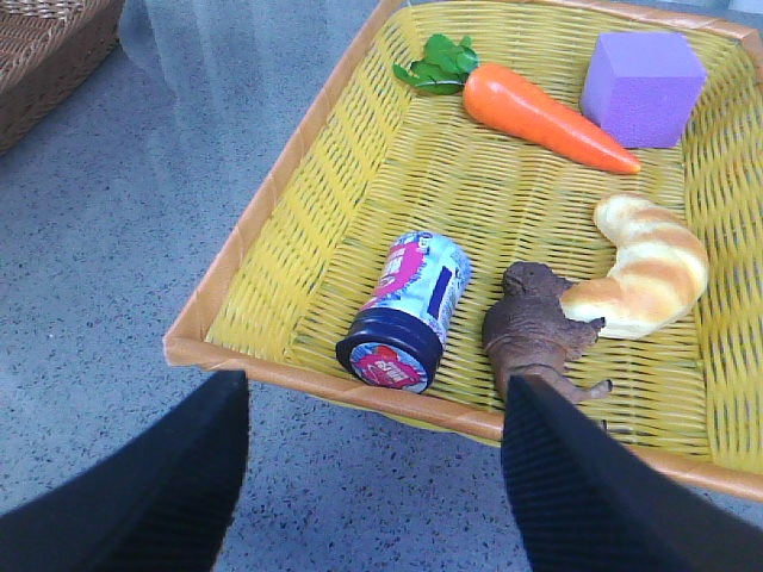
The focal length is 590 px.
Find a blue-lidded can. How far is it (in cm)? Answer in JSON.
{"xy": [394, 346], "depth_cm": 26.9}
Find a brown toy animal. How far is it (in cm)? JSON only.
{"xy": [528, 336], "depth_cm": 29.9}
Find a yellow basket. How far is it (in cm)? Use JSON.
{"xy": [383, 161], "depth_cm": 42.8}
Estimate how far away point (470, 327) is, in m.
0.33
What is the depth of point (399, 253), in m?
0.31
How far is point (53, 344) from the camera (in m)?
0.34
